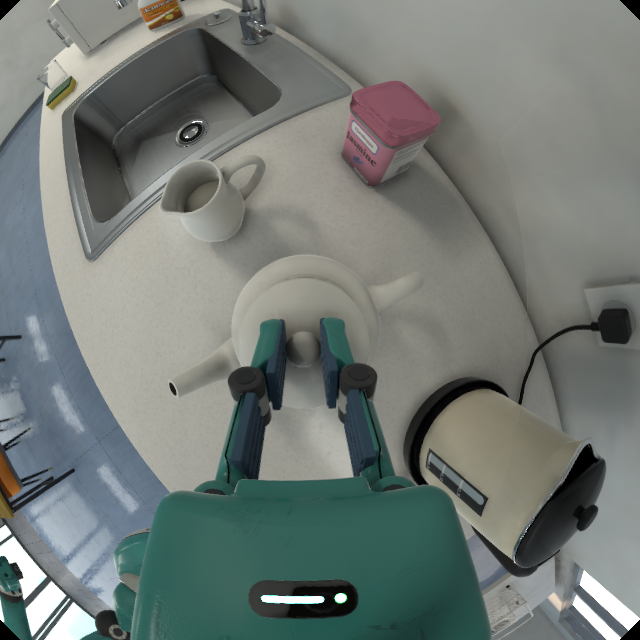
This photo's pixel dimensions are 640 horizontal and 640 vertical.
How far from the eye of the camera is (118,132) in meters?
0.454

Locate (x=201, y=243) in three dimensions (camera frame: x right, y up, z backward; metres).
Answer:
(-0.152, 0.098, -0.305)

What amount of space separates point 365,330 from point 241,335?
0.263 ft

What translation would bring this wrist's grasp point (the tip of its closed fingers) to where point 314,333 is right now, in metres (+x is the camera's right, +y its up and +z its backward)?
(0.005, 0.009, -0.021)

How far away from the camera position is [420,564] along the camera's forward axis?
0.032 metres

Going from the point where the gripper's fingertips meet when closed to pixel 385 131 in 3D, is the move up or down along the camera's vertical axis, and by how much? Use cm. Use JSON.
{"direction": "up", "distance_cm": 19.5}

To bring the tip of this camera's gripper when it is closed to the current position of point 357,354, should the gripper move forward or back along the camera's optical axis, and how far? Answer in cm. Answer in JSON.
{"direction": "forward", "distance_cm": 3.0}

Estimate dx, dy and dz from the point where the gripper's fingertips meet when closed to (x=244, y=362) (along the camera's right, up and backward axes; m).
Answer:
(-0.040, -0.011, -0.030)

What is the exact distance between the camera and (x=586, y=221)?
0.516 ft

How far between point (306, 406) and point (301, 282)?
81mm

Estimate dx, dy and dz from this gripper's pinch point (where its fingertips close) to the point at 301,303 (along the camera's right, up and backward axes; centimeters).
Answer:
(-0.2, 2.7, -2.4)

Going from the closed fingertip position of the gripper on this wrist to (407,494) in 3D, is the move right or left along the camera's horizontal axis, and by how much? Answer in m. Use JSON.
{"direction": "right", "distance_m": 0.028}

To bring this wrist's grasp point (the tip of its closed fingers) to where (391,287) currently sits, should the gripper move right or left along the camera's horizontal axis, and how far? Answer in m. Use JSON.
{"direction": "right", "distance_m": 0.068}

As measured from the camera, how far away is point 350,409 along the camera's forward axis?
0.292 ft

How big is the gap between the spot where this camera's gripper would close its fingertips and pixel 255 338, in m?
0.040

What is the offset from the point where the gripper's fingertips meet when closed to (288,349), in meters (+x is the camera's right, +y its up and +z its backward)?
(-0.008, 0.001, -0.003)

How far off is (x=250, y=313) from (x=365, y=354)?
0.078m

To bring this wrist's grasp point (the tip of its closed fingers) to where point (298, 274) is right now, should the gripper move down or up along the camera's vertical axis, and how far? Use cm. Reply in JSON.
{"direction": "up", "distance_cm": 5.1}

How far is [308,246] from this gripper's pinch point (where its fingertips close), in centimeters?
20.6

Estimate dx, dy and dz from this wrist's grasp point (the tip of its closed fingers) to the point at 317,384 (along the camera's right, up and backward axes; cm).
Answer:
(0.7, -2.3, -2.4)
